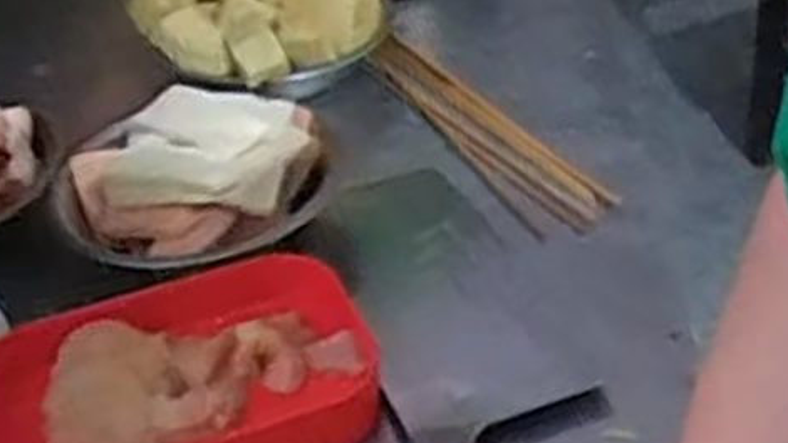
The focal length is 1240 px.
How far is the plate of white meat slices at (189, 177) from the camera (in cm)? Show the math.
Edges: (54, 181), (325, 179)
True size ~ 15.1 cm
Apparent size = sqrt((325 - 54)**2 + (181 - 179)**2) = 271 px
Distance from the camera = focal length * true size / apparent size = 1240 * 15.1 / 271 = 69.1 cm
